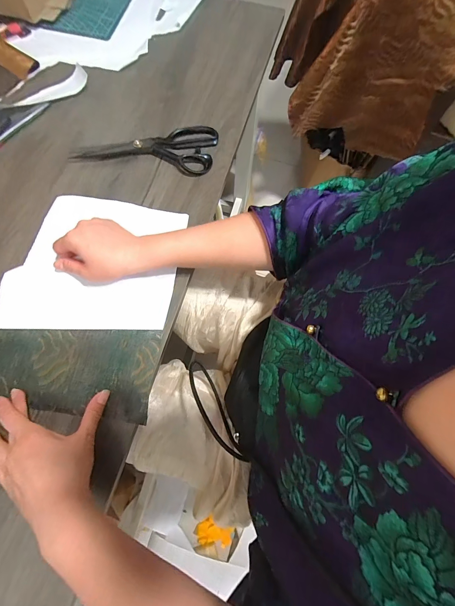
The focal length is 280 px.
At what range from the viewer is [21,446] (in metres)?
0.292

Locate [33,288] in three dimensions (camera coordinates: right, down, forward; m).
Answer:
(-0.278, -0.020, 0.404)

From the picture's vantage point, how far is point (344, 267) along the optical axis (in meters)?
0.275

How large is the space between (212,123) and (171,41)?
226 mm

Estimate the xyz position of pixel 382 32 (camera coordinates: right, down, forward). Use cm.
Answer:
(32.9, -57.4, 59.9)

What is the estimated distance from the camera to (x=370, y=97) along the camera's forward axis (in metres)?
0.726

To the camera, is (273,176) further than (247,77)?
Yes

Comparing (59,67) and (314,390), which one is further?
(59,67)

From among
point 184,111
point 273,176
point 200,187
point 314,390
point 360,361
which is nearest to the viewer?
point 360,361

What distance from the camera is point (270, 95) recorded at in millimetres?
1435

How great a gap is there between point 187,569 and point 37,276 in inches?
38.29

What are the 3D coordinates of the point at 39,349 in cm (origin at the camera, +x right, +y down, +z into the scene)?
(-25.4, 6.3, 38.2)

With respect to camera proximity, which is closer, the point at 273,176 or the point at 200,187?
the point at 200,187

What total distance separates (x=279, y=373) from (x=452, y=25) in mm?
771

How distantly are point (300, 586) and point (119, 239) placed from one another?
0.388 metres

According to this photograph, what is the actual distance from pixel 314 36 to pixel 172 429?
909mm

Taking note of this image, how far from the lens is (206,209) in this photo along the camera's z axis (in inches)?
18.12

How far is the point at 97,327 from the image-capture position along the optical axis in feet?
1.283

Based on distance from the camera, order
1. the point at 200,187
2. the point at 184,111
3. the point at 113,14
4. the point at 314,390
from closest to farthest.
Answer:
1. the point at 314,390
2. the point at 200,187
3. the point at 184,111
4. the point at 113,14

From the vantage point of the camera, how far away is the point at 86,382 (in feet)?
1.223

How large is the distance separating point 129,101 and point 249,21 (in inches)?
12.40

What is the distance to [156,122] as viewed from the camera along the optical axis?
20.26 inches

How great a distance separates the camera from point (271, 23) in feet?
1.913
